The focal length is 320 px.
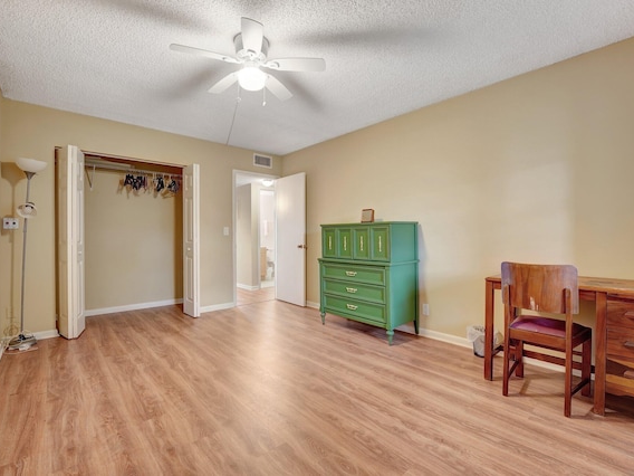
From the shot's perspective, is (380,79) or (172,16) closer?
(172,16)

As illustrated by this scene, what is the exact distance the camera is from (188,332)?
3699mm

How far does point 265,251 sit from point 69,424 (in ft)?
19.3

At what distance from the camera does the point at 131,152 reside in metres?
4.08

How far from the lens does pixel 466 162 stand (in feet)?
10.2

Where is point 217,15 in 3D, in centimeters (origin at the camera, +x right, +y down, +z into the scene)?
(-64, -143, 206)

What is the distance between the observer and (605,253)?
7.66 feet

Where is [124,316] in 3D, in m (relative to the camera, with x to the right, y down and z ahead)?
(-2.66, 1.09, 4.46)

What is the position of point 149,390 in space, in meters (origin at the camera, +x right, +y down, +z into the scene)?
(-1.21, 1.10, 2.32)

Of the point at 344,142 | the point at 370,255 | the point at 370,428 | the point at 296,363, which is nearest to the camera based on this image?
the point at 370,428

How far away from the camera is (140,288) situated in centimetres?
497

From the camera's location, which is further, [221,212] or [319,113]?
[221,212]

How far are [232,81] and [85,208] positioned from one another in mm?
3447

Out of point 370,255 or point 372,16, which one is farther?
point 370,255

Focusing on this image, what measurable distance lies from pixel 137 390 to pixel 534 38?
382 centimetres

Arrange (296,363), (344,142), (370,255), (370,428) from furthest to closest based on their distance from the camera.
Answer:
(344,142) → (370,255) → (296,363) → (370,428)

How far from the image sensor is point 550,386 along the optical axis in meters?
2.31

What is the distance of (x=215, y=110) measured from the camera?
3.60 meters

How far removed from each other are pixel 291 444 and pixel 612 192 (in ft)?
9.17

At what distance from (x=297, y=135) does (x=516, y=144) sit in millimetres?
2715

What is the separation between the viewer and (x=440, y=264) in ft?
10.9

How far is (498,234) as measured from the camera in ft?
9.50

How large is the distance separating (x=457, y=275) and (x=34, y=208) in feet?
14.3
